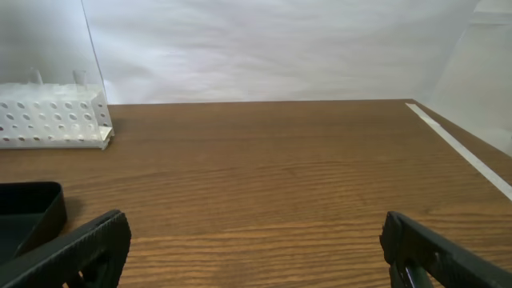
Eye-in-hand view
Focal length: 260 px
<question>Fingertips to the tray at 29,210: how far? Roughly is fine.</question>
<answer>345 millimetres</answer>
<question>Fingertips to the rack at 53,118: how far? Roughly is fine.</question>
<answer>443 millimetres</answer>
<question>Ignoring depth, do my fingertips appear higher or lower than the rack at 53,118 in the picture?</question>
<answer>lower</answer>
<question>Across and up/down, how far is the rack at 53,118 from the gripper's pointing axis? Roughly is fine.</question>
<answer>left by 319 millimetres, down by 79 millimetres</answer>
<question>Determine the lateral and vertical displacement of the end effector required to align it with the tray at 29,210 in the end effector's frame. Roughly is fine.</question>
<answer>left by 273 millimetres, down by 140 millimetres</answer>
